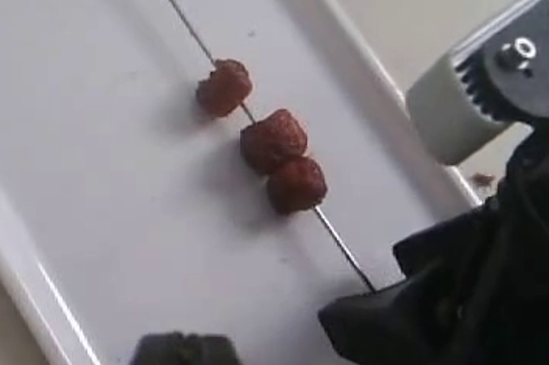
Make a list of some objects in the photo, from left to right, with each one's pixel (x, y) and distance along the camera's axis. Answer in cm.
1. red meatball: [230, 85], 33.1 cm
2. red meatball: [267, 144], 32.6 cm
3. red meatball: [300, 184], 32.2 cm

